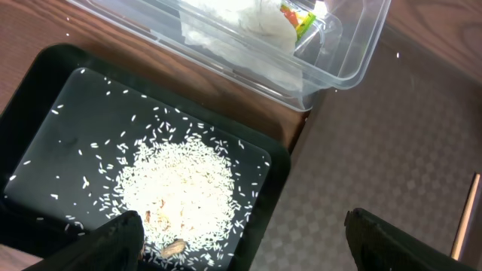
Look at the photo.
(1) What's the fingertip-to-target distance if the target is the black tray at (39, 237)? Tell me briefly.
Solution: Looks like 0.26 m.
